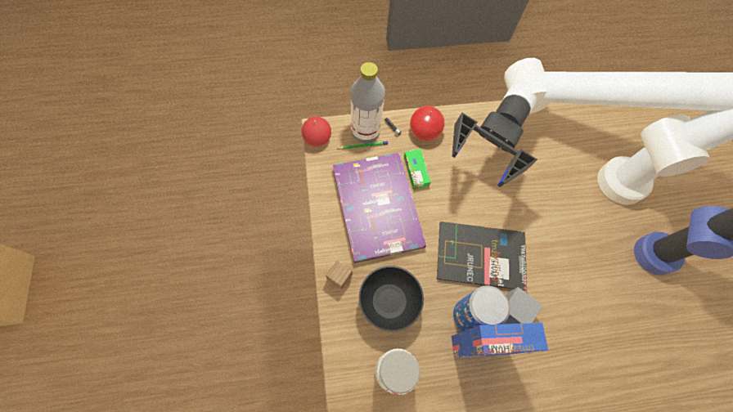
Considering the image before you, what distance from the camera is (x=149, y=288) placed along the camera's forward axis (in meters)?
1.652

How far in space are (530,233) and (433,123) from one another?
302mm

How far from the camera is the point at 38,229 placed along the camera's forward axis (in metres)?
1.733

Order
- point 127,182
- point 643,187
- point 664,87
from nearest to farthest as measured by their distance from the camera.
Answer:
point 664,87 → point 643,187 → point 127,182

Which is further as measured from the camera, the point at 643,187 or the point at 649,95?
the point at 643,187

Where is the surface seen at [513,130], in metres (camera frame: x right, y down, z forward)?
(0.277, -0.143, 0.761)

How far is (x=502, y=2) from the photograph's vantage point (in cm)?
197.1

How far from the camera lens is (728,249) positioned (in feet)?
2.134

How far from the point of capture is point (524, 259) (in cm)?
79.5

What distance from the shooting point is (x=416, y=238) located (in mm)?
796

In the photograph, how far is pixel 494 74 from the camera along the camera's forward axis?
213.4 cm

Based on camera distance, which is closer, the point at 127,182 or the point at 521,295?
the point at 521,295

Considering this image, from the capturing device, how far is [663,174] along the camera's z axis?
74.0cm

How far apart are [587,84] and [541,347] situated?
0.490 m

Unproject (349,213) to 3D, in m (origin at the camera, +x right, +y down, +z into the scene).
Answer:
(-0.034, 0.016, 0.811)

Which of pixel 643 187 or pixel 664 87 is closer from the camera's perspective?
pixel 664 87

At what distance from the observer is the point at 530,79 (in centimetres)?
80.7

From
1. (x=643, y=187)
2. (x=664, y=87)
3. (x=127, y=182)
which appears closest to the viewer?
(x=664, y=87)

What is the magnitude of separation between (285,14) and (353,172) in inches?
69.75

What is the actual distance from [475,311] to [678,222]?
54.0 centimetres

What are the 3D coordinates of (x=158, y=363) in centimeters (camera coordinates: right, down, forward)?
(-79.8, 60.4, 154.7)

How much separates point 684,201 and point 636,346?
1.134 ft

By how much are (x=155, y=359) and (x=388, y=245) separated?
49.44 inches
